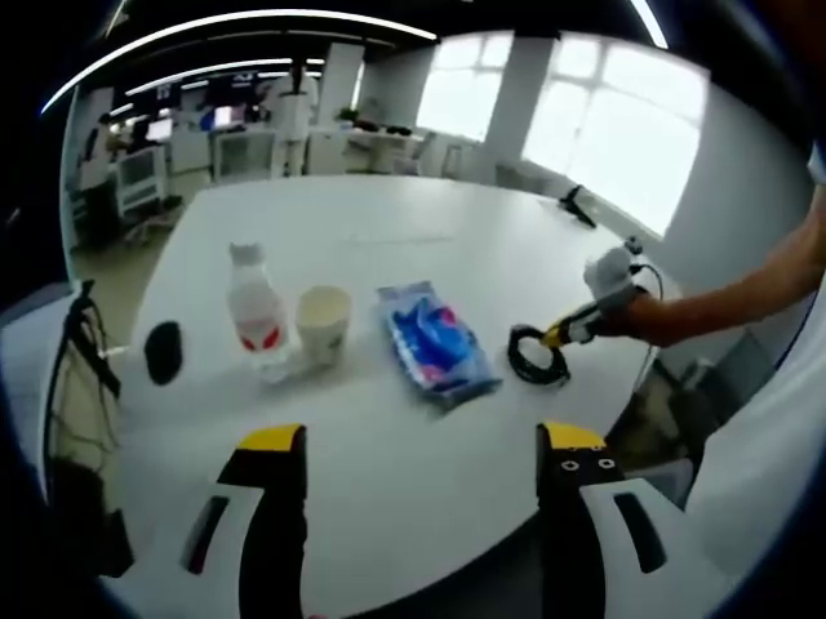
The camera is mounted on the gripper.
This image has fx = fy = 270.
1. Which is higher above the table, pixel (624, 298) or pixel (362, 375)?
Pixel (624, 298).
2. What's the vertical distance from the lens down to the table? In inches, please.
11.2 inches.
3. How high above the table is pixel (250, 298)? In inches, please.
5.1 inches.
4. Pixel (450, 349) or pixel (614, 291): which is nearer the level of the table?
Pixel (450, 349).
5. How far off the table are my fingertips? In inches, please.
6.6 inches.
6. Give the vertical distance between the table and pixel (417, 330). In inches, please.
1.2 inches.
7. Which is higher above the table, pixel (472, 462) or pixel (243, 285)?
Pixel (243, 285).
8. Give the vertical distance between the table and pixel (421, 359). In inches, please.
0.8 inches.
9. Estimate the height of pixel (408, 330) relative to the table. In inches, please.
1.0 inches.
